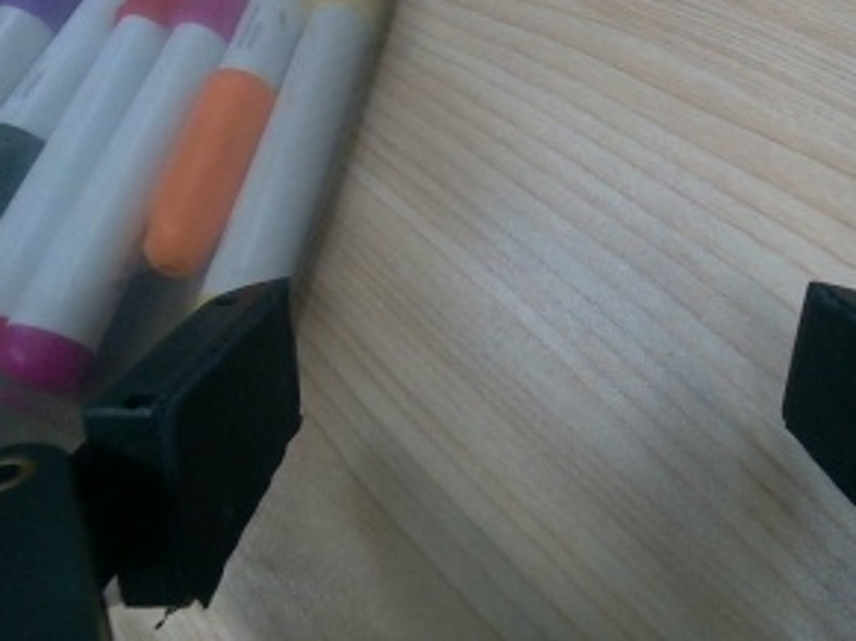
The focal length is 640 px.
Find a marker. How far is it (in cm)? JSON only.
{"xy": [333, 60], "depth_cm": 14.8}
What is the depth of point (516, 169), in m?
0.146
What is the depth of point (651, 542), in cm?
10.3
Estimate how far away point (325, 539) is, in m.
0.109
